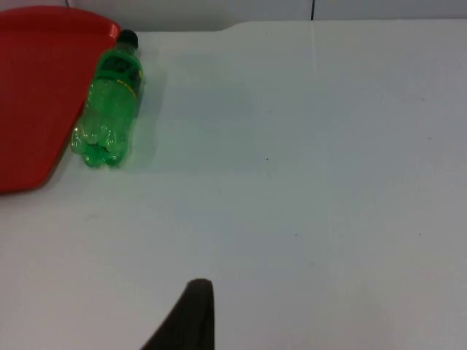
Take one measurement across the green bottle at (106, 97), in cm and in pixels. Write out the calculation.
Physical size: about 6.2 cm
Edge pixels: (87, 93), (137, 104)
Size in the image = sqrt((137 - 87)^2 + (104 - 93)^2) = 51 px
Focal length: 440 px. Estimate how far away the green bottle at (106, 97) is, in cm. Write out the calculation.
Depth = focal length * physical size / size in the image = 440 * 6.2 / 51 = 53.5 cm
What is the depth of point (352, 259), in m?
0.44
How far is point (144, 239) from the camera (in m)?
0.47
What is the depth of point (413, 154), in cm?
53.2
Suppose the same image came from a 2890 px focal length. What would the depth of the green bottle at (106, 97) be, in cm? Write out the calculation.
Depth = focal length * physical size / size in the image = 2890 * 6.2 / 51 = 351.3 cm
